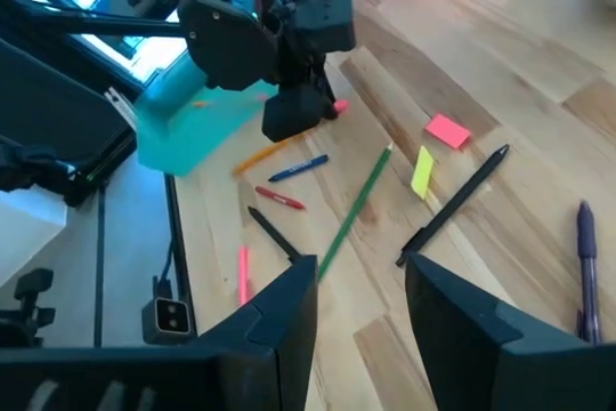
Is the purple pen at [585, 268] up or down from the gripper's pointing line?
down
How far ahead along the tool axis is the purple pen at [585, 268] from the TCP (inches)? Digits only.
5.2
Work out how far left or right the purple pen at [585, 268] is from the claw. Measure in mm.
right: 169
